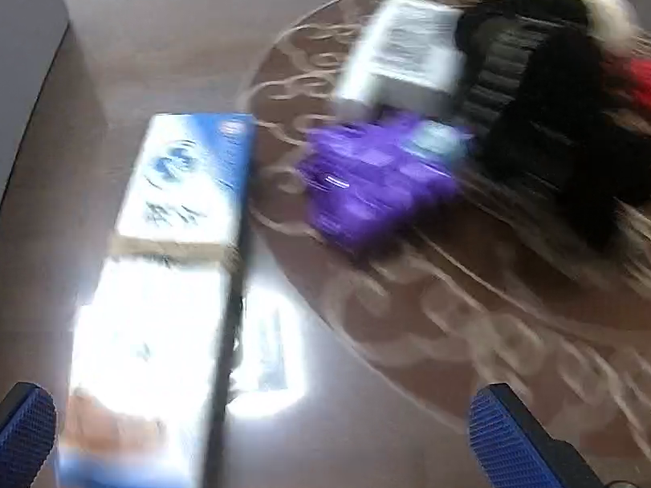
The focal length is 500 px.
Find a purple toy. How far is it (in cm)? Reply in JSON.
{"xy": [372, 176], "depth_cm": 19.1}
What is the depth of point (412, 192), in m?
0.187
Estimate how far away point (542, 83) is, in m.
0.137
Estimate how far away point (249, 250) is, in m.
0.198
